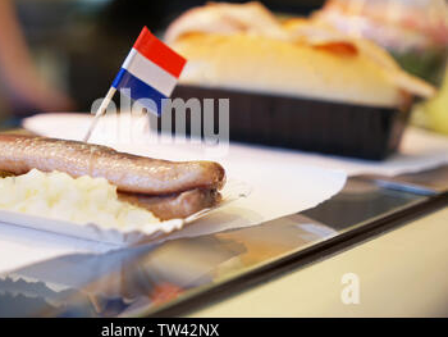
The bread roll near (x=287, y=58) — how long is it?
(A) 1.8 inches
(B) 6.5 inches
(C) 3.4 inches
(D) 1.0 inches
(B)
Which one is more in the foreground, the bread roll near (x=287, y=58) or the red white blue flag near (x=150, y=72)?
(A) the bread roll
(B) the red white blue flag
(B)
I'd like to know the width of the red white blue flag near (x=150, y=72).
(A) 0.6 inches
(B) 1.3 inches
(B)
